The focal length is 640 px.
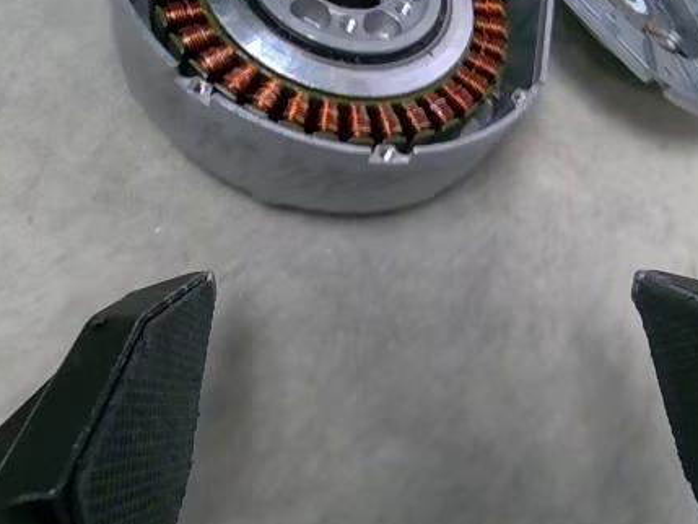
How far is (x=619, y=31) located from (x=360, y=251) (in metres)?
0.076

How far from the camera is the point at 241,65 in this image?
108mm

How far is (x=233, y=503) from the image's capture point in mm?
98

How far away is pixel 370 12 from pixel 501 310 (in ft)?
0.204

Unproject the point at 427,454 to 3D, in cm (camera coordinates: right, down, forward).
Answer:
(1.3, 3.2, 11.1)

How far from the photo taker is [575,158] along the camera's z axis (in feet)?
0.486

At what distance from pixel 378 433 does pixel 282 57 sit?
66 millimetres

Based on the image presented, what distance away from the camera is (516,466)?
11.4 centimetres

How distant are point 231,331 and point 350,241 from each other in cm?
2.9

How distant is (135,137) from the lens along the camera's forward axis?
11.7 centimetres

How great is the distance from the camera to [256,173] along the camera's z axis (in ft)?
0.358

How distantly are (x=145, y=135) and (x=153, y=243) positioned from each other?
0.022 meters

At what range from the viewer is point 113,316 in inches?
2.99

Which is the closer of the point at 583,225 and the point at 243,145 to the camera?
the point at 243,145

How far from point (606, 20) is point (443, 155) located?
6.0cm

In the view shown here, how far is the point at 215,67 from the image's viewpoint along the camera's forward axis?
0.106 m

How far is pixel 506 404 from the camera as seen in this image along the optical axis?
11.9 cm

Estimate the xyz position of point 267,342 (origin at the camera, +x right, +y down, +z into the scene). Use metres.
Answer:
(-0.014, 0.013, 0.109)

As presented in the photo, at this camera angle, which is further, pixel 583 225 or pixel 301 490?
pixel 583 225

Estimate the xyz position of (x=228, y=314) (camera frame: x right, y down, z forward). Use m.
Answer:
(-0.020, 0.009, 0.109)
